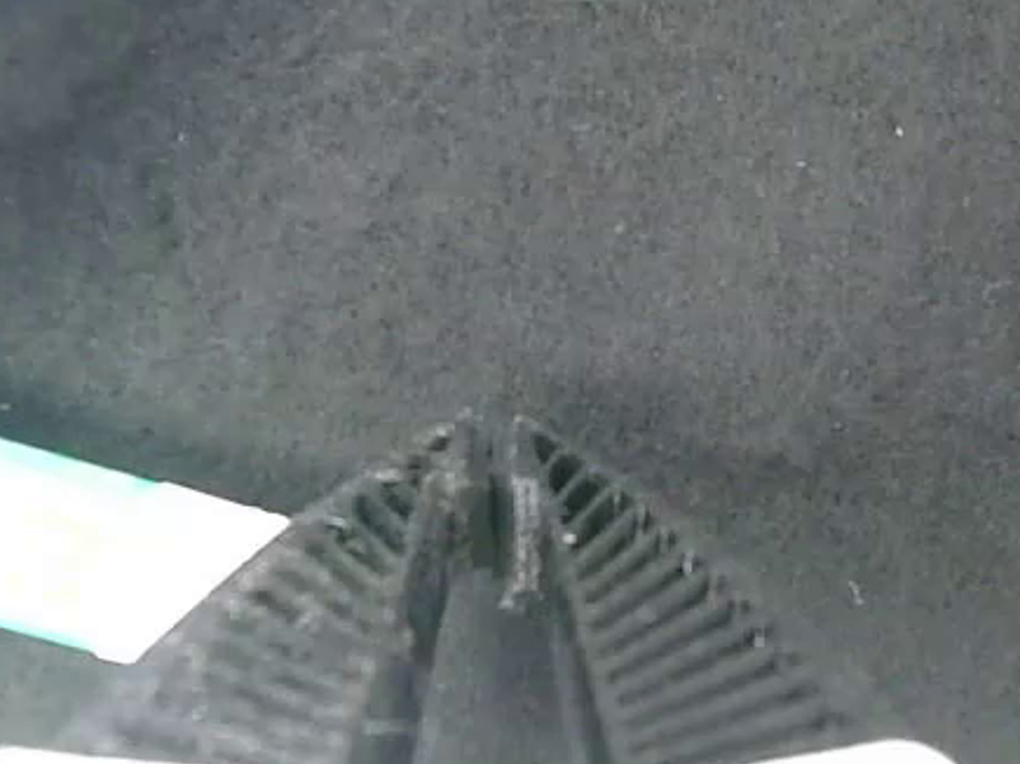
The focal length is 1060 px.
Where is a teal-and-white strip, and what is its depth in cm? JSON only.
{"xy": [8, 530], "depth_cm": 13.0}
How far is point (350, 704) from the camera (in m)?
0.09
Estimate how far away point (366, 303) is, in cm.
14.2
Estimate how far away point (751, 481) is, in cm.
14.5
